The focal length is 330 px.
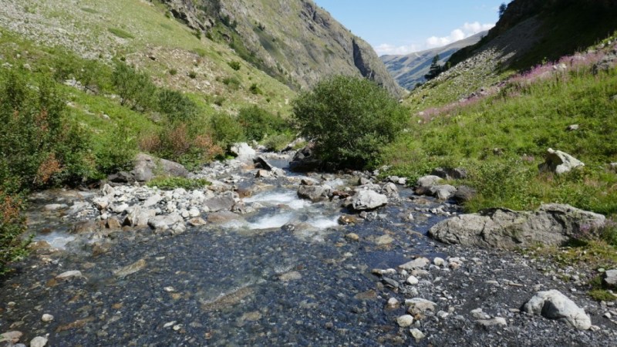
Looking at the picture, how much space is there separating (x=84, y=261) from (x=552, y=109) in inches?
1013

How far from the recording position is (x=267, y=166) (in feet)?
85.0

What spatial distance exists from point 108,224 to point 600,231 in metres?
17.1

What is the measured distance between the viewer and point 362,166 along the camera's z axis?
2477 centimetres

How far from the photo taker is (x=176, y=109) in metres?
33.4

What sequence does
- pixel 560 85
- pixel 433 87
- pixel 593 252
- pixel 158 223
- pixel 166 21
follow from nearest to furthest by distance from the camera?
pixel 593 252, pixel 158 223, pixel 560 85, pixel 433 87, pixel 166 21

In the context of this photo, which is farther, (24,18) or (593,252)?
(24,18)

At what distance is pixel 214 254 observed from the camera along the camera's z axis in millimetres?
11109

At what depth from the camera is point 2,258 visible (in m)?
8.47

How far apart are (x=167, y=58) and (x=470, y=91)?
44668 millimetres

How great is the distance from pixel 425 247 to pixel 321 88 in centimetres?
1868

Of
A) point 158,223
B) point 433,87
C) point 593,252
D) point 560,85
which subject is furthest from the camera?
point 433,87

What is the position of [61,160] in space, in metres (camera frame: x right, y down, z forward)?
(-13.11, -0.68, 17.28)

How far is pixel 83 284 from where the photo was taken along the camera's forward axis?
9.03 m

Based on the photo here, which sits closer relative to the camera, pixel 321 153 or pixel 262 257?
pixel 262 257

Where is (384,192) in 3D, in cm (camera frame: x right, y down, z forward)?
(411, 102, 1761)

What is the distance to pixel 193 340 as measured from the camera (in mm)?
6898

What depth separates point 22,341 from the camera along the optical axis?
6.76m

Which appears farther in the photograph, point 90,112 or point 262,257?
point 90,112

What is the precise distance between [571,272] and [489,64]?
1745 inches

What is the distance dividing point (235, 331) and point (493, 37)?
71.8 meters

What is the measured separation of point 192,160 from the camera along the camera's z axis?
24.5m

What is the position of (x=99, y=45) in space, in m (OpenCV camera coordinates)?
(-28.14, -17.22, 43.94)
